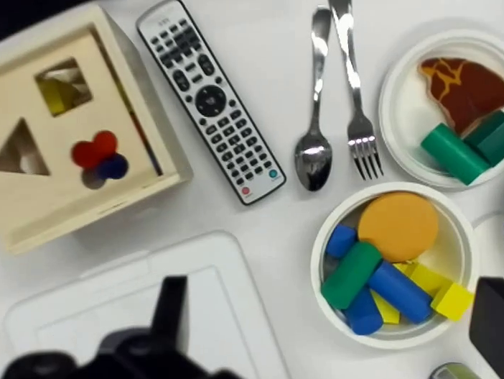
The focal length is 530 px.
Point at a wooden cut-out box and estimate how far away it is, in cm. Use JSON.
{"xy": [54, 134], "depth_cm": 39.7}
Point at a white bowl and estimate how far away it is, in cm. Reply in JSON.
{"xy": [388, 344], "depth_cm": 51.6}
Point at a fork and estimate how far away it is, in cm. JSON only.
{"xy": [362, 129], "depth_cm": 51.9}
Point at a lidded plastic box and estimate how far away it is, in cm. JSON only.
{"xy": [140, 300], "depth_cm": 40.3}
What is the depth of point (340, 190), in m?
0.531
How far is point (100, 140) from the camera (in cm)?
39.5
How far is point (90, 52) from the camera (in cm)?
39.3
